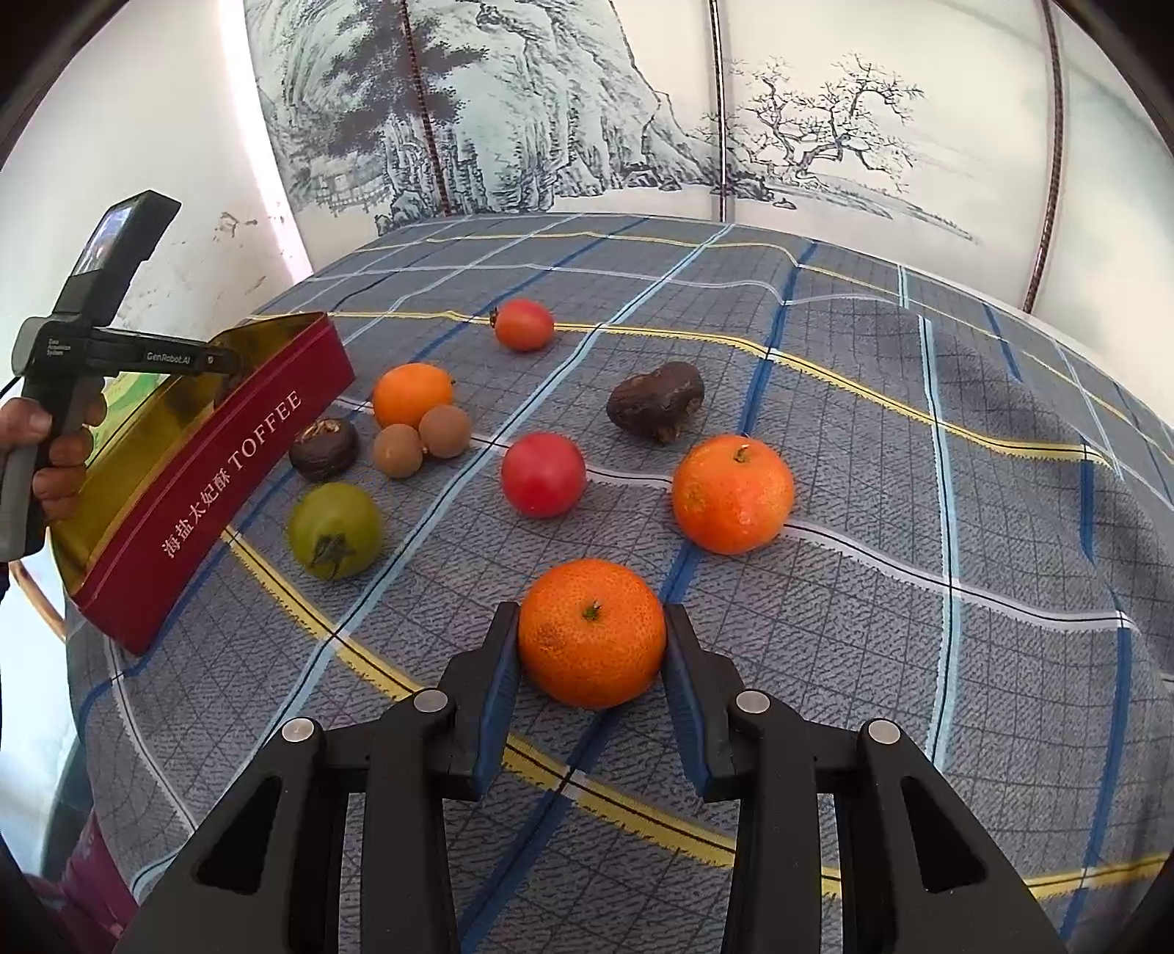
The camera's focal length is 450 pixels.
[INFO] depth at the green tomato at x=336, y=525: 140 millimetres
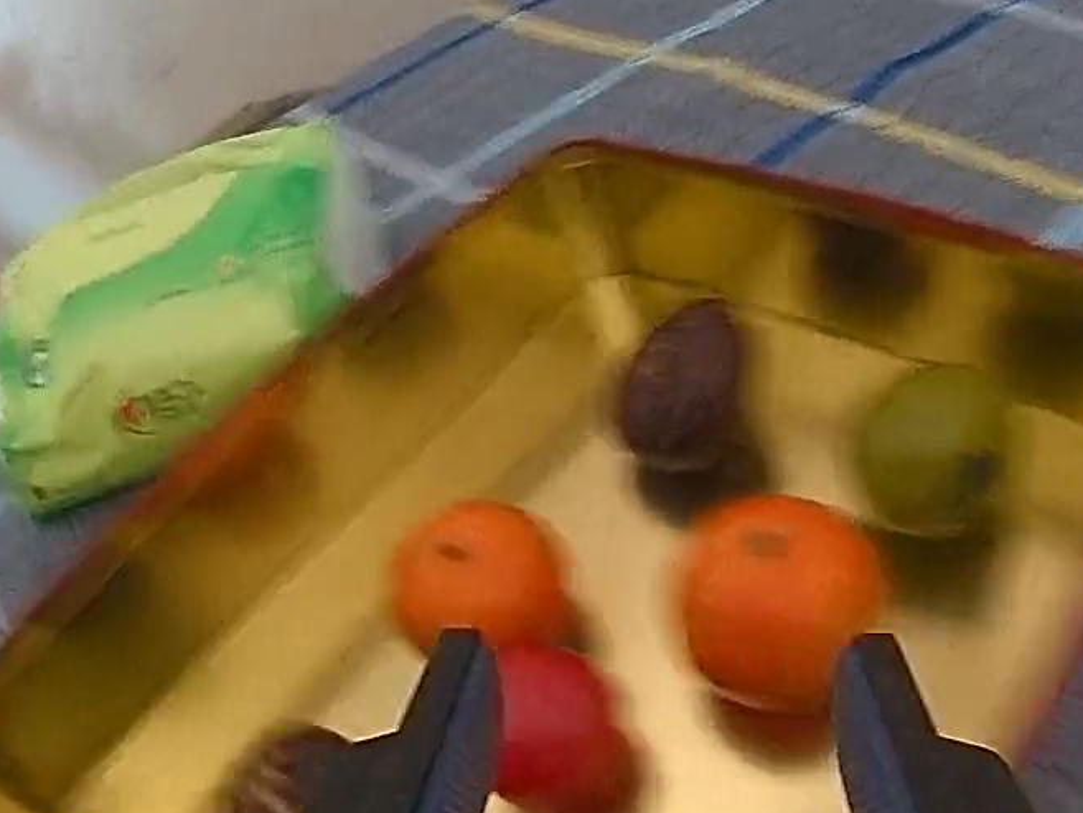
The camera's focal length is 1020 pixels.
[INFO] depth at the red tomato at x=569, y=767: 173 millimetres
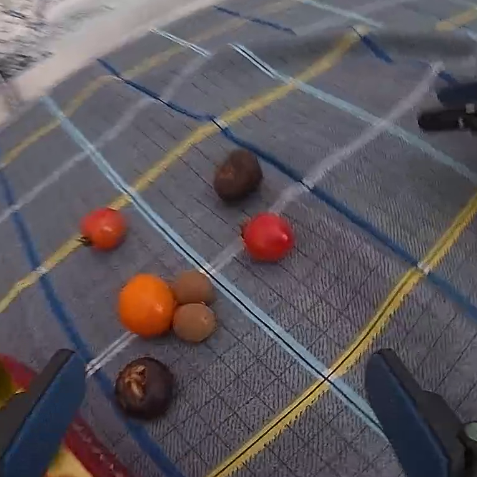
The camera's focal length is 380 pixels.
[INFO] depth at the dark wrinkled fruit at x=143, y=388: 206 millimetres
